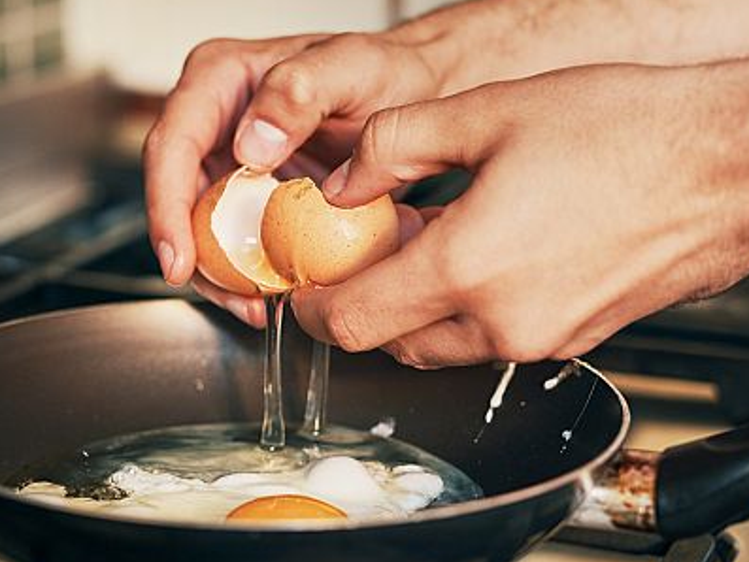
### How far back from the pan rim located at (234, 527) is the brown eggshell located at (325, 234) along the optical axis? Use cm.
15.0

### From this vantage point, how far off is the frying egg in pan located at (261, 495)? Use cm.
89.3

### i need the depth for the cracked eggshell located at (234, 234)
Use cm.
93.9

